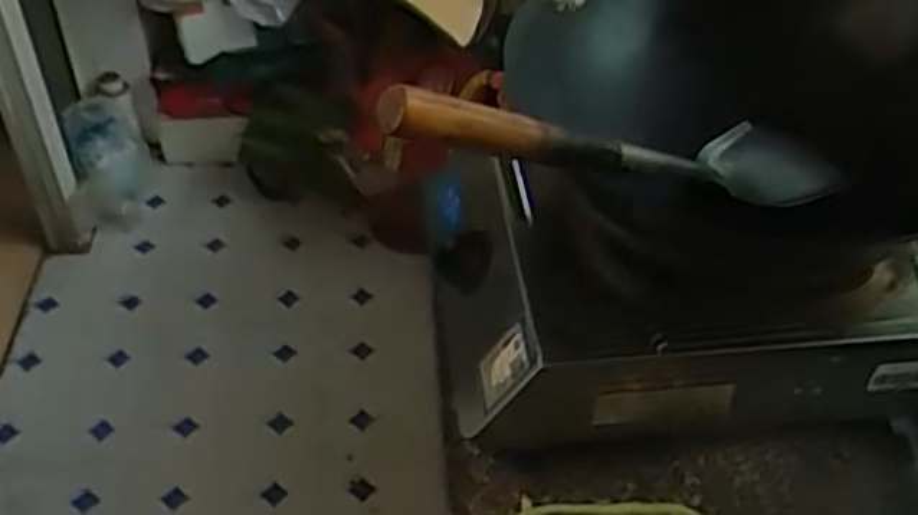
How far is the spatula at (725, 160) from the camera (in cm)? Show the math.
Edge pixels: (383, 92), (844, 181)
True span ≈ 29.5 cm
Span in pixels = √((844 - 383)² + (181 - 92)²) = 470 px
Focal length ≈ 970 px
Depth = focal length · true span / span in pixels = 970 · 29.5 / 470 = 60.9 cm
